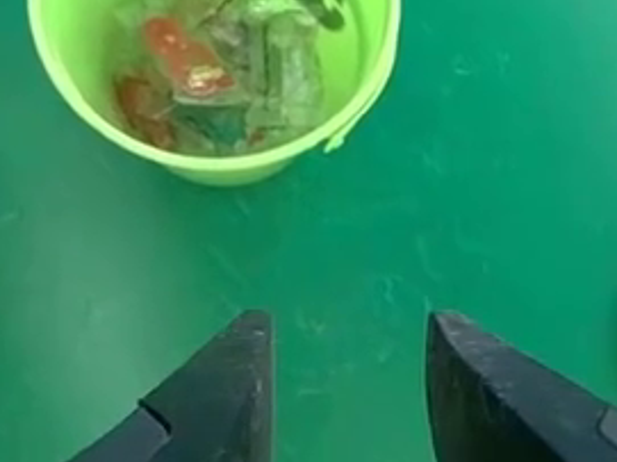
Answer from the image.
Operator: how far away is the point at (58, 419) from the camera in this shot
[A] 37 millimetres
[B] 373 millimetres
[C] 173 millimetres
[D] 80 millimetres
Robot: [B] 373 millimetres
Operator: camera to the point at (151, 30) distance pls
[A] 355 millimetres
[B] 638 millimetres
[C] 110 millimetres
[D] 198 millimetres
Robot: [A] 355 millimetres
Operator: From the camera, how far is the lime green cup seen at (212, 1)?
[A] 374 millimetres
[B] 241 millimetres
[C] 581 millimetres
Robot: [A] 374 millimetres
Operator: How far back from the lens is the point at (467, 53)?
[A] 295 millimetres
[B] 422 millimetres
Robot: [B] 422 millimetres
Operator: How far is the point at (178, 438) from where the picture was taken?
[A] 69 millimetres
[B] 46 millimetres
Robot: [A] 69 millimetres
Operator: How far from the camera would you say the point at (3, 7) is?
[A] 735 millimetres
[B] 404 millimetres
[C] 2442 millimetres
[D] 1340 millimetres
Robot: [B] 404 millimetres
Operator: Checking: how far is the point at (593, 21) from my camera right now?
[A] 292 millimetres
[B] 431 millimetres
Robot: [B] 431 millimetres
Operator: depth from camera for the point at (137, 183)
[A] 690 millimetres
[B] 395 millimetres
Robot: [B] 395 millimetres
